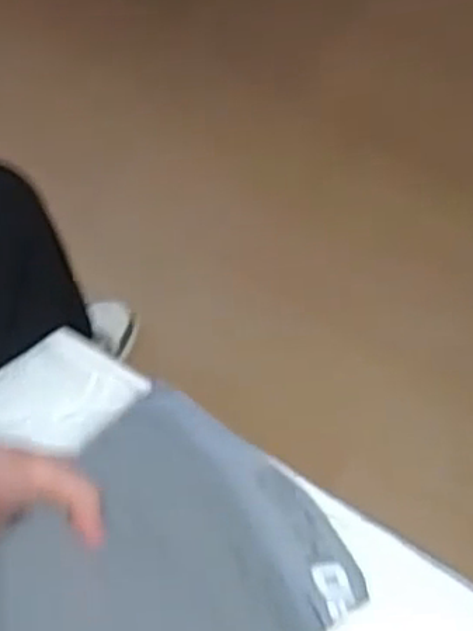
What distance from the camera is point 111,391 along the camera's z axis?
66.5cm

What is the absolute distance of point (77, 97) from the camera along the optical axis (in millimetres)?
1592

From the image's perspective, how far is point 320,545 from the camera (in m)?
0.558

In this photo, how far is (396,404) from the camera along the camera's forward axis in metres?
1.259

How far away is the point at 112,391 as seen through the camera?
0.665 meters

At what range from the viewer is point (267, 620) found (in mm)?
524

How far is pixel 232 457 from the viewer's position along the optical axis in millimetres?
552

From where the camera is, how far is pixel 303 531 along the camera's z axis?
1.822 feet

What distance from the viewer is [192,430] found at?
0.556m
